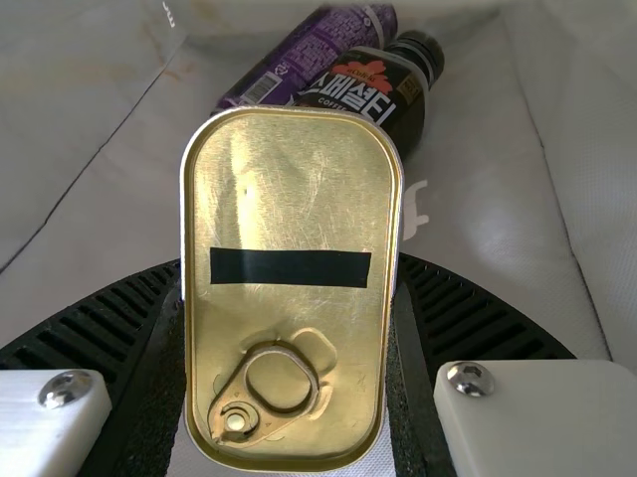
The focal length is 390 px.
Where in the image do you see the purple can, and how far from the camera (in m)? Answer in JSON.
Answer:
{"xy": [284, 62], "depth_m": 0.252}

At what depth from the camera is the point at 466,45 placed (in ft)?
1.034

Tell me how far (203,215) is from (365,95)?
0.148 meters

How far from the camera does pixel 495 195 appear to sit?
0.245m

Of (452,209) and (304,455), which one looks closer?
(304,455)

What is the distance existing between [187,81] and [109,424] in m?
0.299

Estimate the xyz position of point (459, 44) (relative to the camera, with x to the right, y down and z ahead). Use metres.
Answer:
(0.114, -0.158, 0.316)

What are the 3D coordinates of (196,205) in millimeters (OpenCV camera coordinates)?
(-30, -8, 95)

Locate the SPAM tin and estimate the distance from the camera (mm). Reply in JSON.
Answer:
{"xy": [290, 209], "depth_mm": 97}

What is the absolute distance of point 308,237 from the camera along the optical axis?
0.319 feet

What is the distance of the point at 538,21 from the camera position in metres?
0.314

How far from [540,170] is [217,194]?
23.0 centimetres

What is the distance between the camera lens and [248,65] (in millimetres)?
327

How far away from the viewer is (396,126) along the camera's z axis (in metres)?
0.218

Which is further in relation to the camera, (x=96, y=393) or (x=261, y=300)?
(x=261, y=300)

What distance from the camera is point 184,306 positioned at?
0.096m

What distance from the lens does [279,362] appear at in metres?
0.099

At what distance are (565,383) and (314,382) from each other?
0.057 meters
